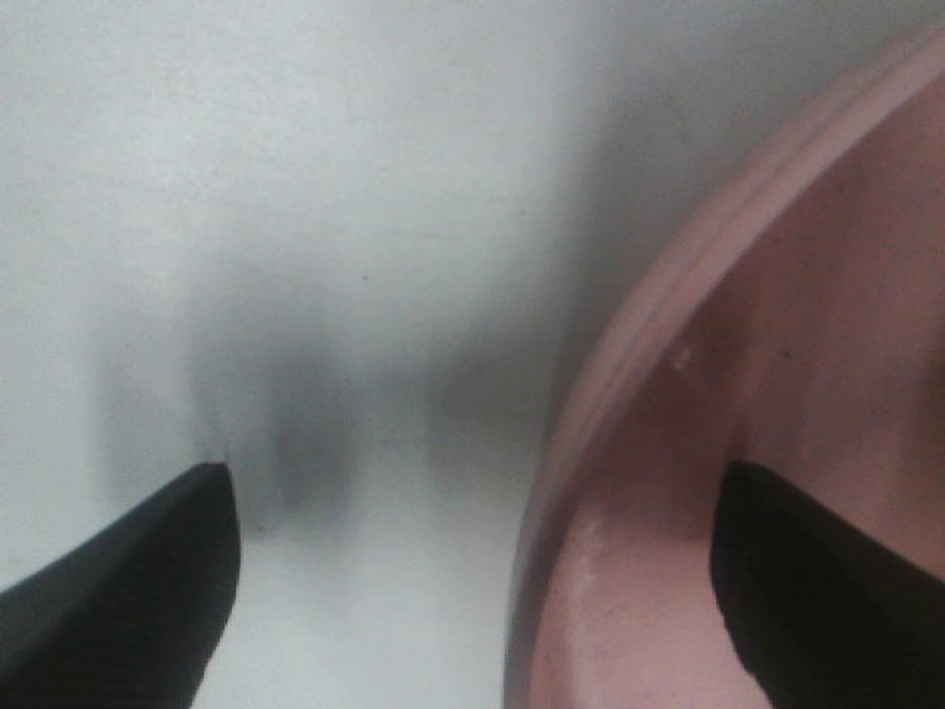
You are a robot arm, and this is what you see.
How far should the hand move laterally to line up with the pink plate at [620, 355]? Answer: Right 0.023 m
